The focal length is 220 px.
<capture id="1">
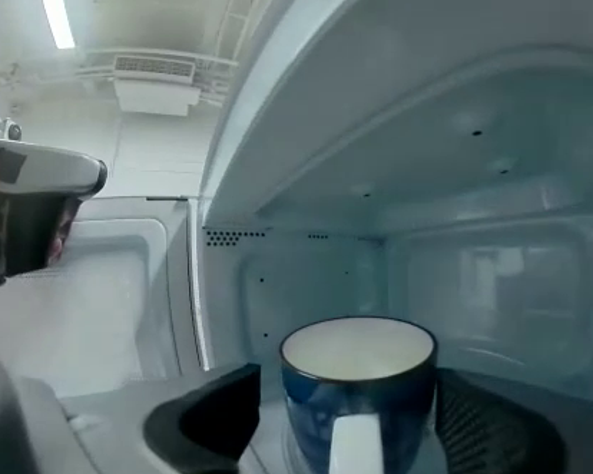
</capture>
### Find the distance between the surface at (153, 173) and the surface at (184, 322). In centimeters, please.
316.7 cm.

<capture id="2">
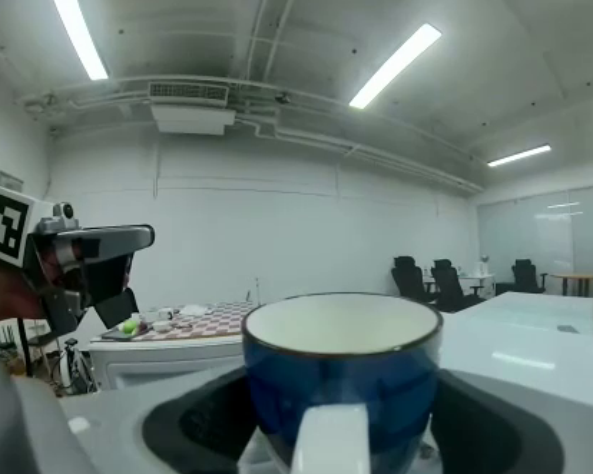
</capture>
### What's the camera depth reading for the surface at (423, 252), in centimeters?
397.9 cm.

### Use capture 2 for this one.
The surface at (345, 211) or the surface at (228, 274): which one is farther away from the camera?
The surface at (345, 211).

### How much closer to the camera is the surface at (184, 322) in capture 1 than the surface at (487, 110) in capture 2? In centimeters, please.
256.6 cm.

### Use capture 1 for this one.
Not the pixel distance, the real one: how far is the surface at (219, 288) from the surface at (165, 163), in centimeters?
319.5 cm.

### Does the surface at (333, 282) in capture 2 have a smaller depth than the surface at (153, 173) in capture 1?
No.

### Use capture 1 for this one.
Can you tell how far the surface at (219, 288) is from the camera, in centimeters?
23.2 cm.

